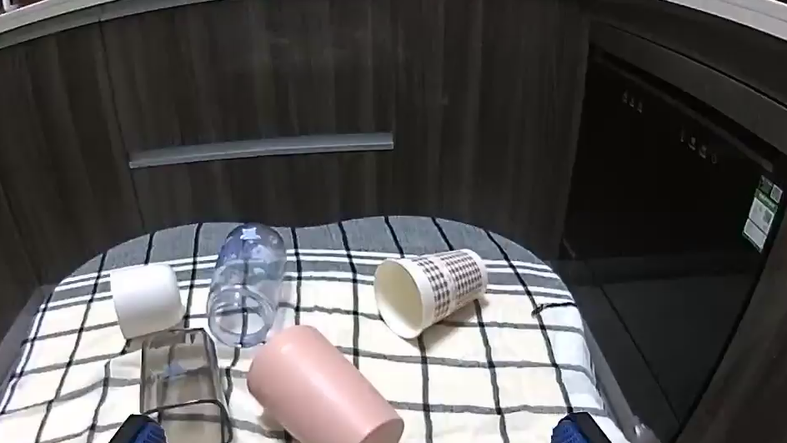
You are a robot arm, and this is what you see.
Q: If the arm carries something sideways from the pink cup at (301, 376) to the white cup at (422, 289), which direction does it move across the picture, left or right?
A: right
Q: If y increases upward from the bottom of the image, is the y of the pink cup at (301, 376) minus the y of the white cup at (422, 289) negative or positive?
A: negative
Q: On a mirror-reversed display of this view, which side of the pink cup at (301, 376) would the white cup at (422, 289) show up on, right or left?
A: left
